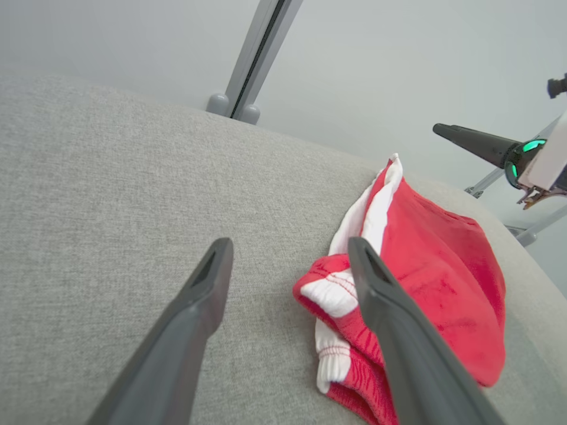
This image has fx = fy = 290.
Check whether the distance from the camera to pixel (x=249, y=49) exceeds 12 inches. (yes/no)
yes
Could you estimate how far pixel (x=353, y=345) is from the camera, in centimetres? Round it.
about 14 centimetres
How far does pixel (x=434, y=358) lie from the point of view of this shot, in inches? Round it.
about 2 inches
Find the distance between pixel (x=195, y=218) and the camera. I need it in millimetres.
about 183 millimetres
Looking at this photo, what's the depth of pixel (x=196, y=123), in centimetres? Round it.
about 27 centimetres
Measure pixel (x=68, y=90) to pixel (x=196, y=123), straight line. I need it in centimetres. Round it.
about 9 centimetres
